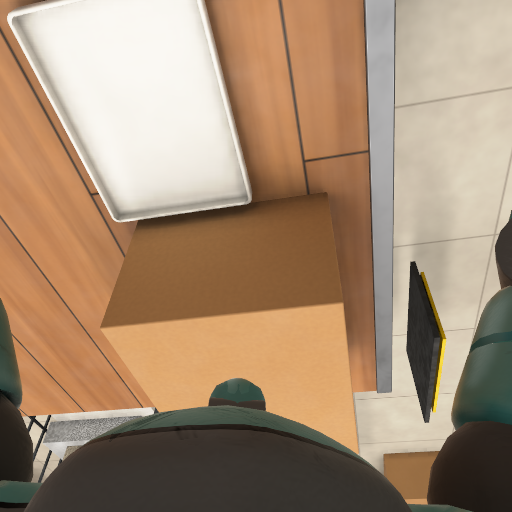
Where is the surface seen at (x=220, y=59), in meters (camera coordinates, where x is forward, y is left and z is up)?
(0.395, 0.031, 0.174)

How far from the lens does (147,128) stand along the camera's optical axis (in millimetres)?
439

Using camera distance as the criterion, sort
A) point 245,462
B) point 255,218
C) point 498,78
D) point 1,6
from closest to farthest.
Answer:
point 245,462, point 1,6, point 255,218, point 498,78

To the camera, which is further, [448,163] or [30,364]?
[448,163]

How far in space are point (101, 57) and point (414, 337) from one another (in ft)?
5.30

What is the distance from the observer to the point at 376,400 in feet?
8.65

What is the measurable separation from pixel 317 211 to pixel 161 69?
0.20 metres

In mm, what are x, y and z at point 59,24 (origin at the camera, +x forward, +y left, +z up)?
(376, 165, 194)

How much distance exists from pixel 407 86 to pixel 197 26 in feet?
3.79

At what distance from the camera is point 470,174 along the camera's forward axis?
156.3 cm

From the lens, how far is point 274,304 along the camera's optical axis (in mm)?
385

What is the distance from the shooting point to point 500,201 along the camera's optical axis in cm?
163.7

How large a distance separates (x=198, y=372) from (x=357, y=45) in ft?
1.11

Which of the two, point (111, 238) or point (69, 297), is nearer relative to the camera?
point (111, 238)

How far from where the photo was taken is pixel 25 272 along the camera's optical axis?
592 mm

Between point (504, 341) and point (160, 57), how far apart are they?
1.295 ft

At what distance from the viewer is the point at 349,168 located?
1.532ft

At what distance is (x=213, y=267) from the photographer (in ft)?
1.43

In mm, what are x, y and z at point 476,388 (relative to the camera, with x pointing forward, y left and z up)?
(63, -31, -19)

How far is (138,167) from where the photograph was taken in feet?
1.54

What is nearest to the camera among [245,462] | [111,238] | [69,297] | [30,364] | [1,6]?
[245,462]

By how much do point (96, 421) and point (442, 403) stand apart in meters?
1.98

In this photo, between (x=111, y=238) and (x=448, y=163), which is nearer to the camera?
(x=111, y=238)
